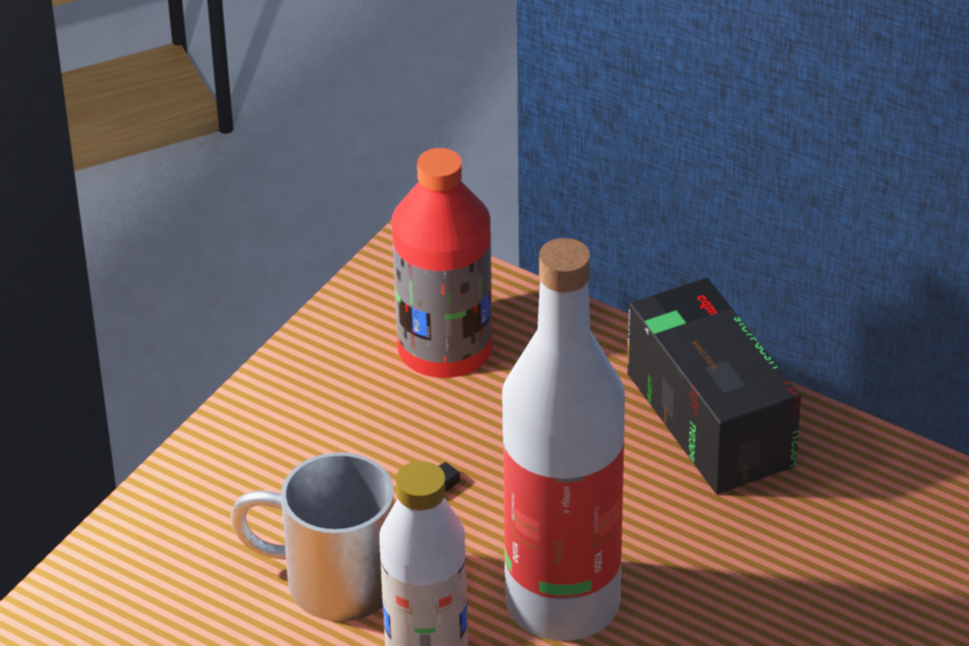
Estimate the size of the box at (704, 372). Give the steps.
Real size ≈ 15.2 cm
Edges: (649, 297), (778, 472)
Apparent size = √((778 - 649)² + (472 - 297)²) = 217 px
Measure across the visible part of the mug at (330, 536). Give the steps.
Real size ≈ 10.9 cm
Edges: (293, 470), (373, 613)
Apparent size = √((373 - 293)² + (613 - 470)²) = 164 px
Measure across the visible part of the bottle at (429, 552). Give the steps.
Real size ≈ 5.2 cm
Edges: (381, 554), (465, 552)
Apparent size = √((465 - 381)² + (554 - 552)²) = 84 px
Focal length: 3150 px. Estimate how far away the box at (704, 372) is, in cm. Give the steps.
Distance = focal length · real size / apparent size = 3150 · 15.2 / 217 = 220.6 cm
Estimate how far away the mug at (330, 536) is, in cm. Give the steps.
Distance = focal length · real size / apparent size = 3150 · 10.9 / 164 = 209.4 cm
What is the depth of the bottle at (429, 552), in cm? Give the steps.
Distance = focal length · real size / apparent size = 3150 · 5.2 / 84 = 195.0 cm
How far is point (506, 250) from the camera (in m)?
3.402
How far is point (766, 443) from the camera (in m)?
2.136
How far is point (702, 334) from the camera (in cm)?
216.5
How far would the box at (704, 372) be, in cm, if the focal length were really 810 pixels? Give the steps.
Distance = focal length · real size / apparent size = 810 · 15.2 / 217 = 56.7 cm
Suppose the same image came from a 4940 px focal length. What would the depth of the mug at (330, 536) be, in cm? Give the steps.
Distance = focal length · real size / apparent size = 4940 · 10.9 / 164 = 328.3 cm
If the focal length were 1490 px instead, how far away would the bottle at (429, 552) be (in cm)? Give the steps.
Distance = focal length · real size / apparent size = 1490 · 5.2 / 84 = 92.2 cm
